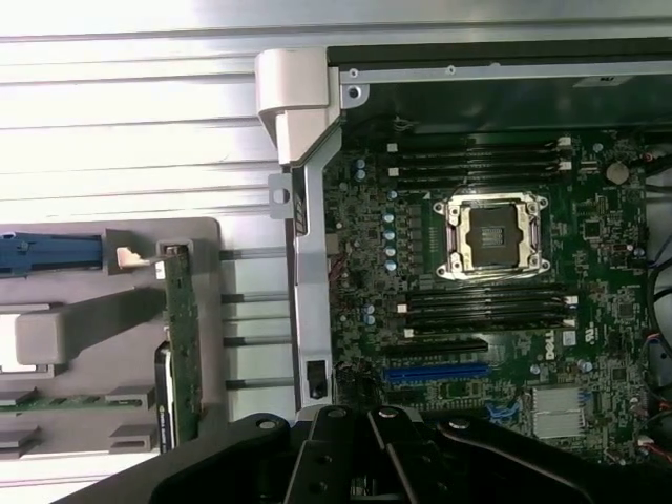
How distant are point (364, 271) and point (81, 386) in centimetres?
27.5

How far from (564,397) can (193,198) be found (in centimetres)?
37.7

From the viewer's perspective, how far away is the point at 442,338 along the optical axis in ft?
1.197

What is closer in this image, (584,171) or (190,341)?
(190,341)

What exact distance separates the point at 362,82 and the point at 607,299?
30.9 centimetres

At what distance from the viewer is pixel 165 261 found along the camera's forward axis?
0.289 meters

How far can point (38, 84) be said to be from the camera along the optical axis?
36.7 centimetres

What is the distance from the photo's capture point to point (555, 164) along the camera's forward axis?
0.353 m

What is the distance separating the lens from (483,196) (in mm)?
360

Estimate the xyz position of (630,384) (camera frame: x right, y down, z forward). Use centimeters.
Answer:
(26.9, 11.7, 37.2)

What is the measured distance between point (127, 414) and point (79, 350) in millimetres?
154

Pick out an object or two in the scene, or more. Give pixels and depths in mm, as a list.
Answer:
- motherboard [494,316]: 363 mm
- gpu [184,352]: 313 mm

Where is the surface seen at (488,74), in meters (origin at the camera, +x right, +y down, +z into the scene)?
(0.079, -0.094, 0.211)

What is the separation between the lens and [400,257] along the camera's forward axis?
361 mm

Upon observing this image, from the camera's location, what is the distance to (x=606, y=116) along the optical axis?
0.328m

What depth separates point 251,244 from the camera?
1.234 ft
